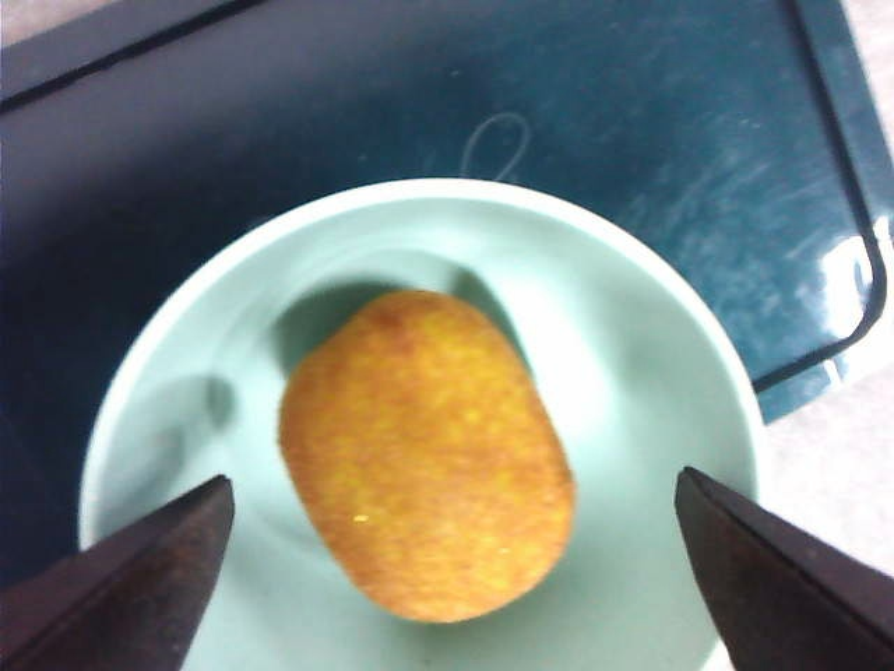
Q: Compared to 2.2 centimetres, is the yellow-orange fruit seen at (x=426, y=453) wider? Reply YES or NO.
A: YES
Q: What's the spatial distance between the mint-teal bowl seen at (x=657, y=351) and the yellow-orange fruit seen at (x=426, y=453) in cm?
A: 5.3 centimetres
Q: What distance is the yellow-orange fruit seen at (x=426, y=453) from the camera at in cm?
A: 12.3 centimetres
